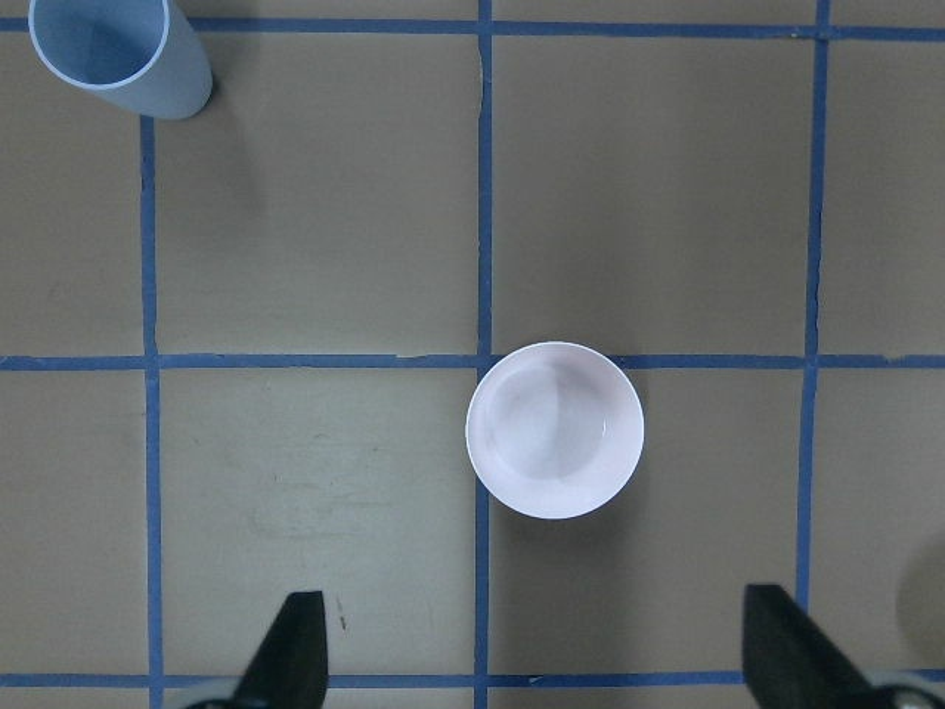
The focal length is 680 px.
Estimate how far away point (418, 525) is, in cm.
50.1
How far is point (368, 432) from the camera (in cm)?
49.7
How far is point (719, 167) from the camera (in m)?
0.49
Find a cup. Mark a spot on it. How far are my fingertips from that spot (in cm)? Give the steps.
Where the fingertips would meet: at (529, 602), depth ≈ 16.0 cm
Cup: at (133, 52), depth ≈ 47.1 cm
Forward = object depth - fingertip depth = 47.1 - 16.0 = 31.1 cm
Right of the fingertips ≈ -24.9 cm
Down from the fingertips ≈ -26.8 cm
Straight-line distance = sqrt(forward^2 + right^2 + down^2) = sqrt(31.1^2 + (-24.9)^2 + (-26.8)^2) = 48.0 cm
